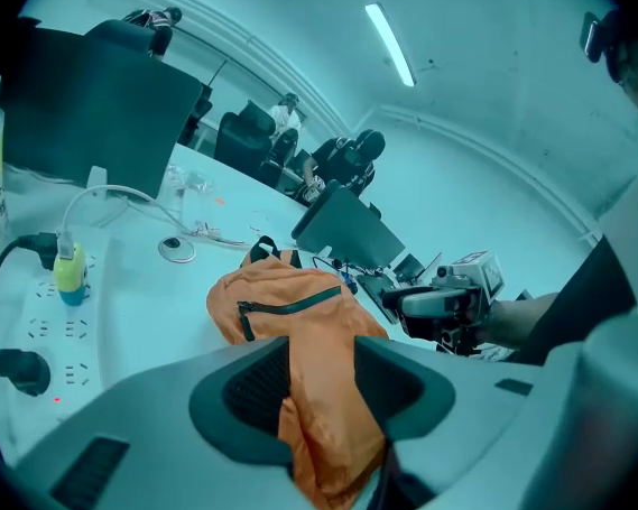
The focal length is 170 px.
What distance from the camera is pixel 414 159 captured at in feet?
7.280

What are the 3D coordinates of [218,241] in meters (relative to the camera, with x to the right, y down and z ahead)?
(-0.217, -0.029, 0.334)

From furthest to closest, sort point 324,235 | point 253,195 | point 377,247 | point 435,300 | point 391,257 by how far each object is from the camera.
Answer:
point 391,257 > point 377,247 > point 253,195 > point 324,235 > point 435,300

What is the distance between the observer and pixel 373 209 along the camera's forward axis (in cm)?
216.4

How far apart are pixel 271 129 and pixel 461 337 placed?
1.608 meters

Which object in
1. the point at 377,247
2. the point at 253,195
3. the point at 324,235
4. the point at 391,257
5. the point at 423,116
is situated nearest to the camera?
the point at 324,235

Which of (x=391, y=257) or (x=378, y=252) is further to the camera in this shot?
(x=391, y=257)

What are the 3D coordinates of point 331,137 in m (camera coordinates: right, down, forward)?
(0.247, -2.458, 3.115)

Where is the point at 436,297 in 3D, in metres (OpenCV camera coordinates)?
(0.150, 0.055, 0.187)

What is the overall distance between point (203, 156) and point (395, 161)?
8.846 ft

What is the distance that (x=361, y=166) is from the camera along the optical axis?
1101mm

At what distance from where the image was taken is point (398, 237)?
222.1cm

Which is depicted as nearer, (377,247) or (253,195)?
(253,195)

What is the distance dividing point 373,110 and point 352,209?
357.2 centimetres

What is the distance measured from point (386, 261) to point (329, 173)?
0.734 meters

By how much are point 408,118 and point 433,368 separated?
354.5 cm

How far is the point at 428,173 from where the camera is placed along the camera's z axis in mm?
2078

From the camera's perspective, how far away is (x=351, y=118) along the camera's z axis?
8.800ft

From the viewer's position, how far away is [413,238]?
2.108 m

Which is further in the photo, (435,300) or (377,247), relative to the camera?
(377,247)

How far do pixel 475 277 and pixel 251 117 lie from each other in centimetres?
149.4

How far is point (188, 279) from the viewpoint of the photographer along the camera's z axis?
229mm

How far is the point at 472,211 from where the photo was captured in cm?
169.7
